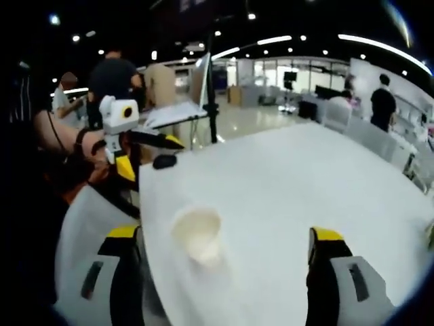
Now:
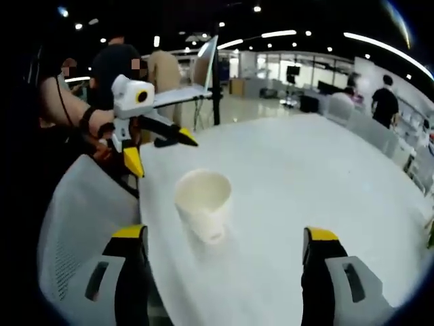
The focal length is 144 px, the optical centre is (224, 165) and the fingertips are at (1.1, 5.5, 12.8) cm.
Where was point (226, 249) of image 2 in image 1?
[226, 267]
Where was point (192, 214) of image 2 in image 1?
[189, 243]
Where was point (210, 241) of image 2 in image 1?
[209, 263]
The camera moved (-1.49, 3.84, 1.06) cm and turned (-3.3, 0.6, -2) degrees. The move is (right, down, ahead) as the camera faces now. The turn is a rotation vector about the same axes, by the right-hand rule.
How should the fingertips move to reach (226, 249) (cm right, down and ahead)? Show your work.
Same point in image 1: (226, 267)
Lens distortion: too large to triangulate
Depth by eye ≈ 20.6 cm
Right of the camera ≈ 0.3 cm
Down from the camera ≈ 13.7 cm
From the fingertips = (right, down, depth) - fingertips = (0.3, 13.7, 20.6) - (1.1, 5.5, 12.8) = (-0.8, 8.2, 7.8) cm
Between the fingers? no
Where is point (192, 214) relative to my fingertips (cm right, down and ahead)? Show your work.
Same point in image 1: (189, 243)
Lens distortion: too large to triangulate
Depth by eye ≈ 14.5 cm
Right of the camera ≈ -3.5 cm
Down from the camera ≈ 5.2 cm
From the fingertips = (right, down, depth) - fingertips = (-3.5, 5.2, 14.5) - (1.1, 5.5, 12.8) = (-4.6, -0.3, 1.7) cm
Between the fingers? no
